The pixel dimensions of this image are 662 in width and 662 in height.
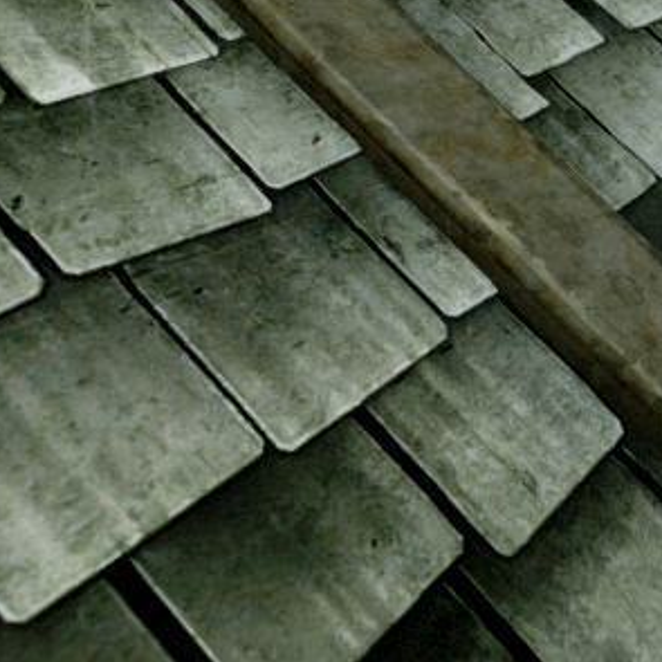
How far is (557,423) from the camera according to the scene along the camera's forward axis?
2134 millimetres

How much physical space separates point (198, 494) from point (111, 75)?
144 centimetres

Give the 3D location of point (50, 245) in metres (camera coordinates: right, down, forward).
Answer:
(-0.72, -0.22, 2.10)

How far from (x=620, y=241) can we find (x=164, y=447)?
1680 millimetres

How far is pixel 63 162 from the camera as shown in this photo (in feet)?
7.48

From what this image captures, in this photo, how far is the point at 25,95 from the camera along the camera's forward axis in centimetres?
238

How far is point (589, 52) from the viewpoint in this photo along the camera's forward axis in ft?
10.8

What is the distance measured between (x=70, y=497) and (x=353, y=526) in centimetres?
66

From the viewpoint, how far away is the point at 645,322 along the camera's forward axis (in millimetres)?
2275

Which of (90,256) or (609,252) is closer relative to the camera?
(90,256)

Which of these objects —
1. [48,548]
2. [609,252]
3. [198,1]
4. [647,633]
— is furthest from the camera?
[198,1]

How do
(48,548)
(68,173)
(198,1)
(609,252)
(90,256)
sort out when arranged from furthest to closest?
(198,1)
(609,252)
(68,173)
(90,256)
(48,548)

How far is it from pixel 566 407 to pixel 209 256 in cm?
118

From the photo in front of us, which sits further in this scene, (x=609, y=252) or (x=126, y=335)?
(x=609, y=252)

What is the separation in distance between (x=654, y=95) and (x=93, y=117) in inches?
96.1

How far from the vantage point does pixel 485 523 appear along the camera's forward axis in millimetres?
1911

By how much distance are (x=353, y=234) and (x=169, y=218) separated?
1.82 feet

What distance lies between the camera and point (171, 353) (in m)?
2.01

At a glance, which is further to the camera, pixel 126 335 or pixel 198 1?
pixel 198 1

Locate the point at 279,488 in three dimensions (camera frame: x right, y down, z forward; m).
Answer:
(-0.12, 0.41, 1.86)

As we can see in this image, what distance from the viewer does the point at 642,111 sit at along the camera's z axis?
3.16m

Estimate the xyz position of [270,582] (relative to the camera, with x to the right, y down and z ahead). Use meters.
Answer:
(-0.13, 0.60, 1.73)

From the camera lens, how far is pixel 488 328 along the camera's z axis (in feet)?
7.52
